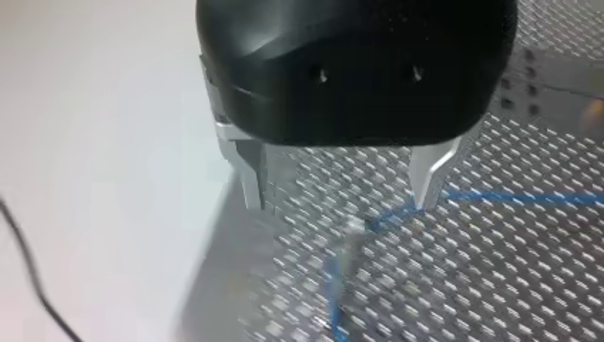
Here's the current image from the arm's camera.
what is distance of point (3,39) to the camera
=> 47.3 cm.
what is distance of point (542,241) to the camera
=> 38.7 cm.
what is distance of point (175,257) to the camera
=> 35.6 cm.
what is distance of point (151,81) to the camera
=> 45.6 cm.
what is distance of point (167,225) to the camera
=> 37.1 cm.
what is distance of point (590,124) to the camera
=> 46.9 cm.
